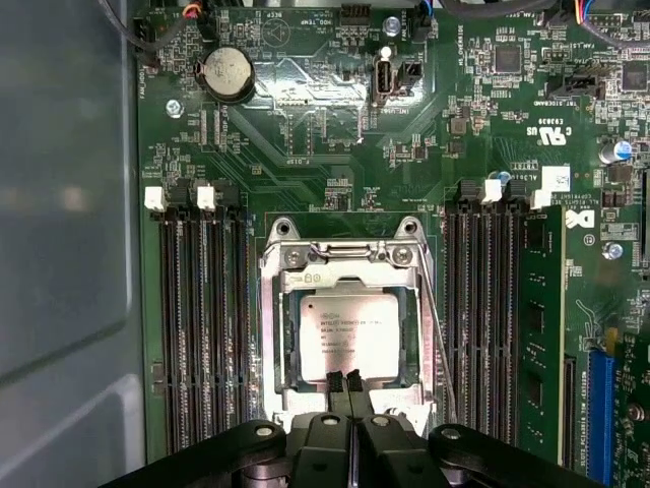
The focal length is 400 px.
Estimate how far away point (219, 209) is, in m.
0.163
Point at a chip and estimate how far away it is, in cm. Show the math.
Pixel: (506, 55)
Edges: (508, 46), (508, 72)
Apparent span = 72 - 46 = 26 px
Real span: about 1.2 cm
Distance = focal length * real span / apparent span = 400 * 1.2 / 26 = 18.5 cm
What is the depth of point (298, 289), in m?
0.171
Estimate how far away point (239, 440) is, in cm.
10.1
